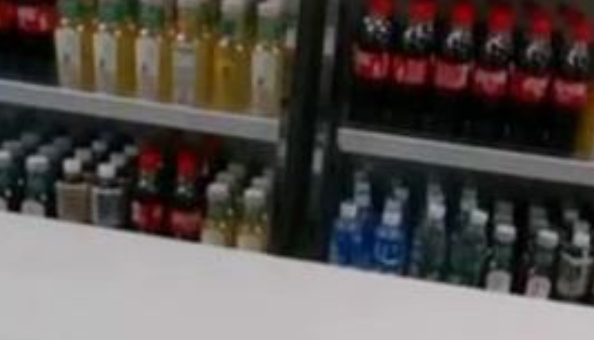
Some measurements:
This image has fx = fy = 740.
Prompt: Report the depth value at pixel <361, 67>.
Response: Roughly 1.32 m.

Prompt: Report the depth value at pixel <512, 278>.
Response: Roughly 1.38 m.

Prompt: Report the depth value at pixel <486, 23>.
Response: Roughly 1.37 m.

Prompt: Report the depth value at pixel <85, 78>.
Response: Roughly 1.43 m.

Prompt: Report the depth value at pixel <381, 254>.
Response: Roughly 1.37 m.

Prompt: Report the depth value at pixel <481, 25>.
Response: Roughly 1.35 m.

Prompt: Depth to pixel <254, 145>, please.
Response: Roughly 1.59 m.

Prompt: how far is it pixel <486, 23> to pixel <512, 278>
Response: Roughly 0.49 m.

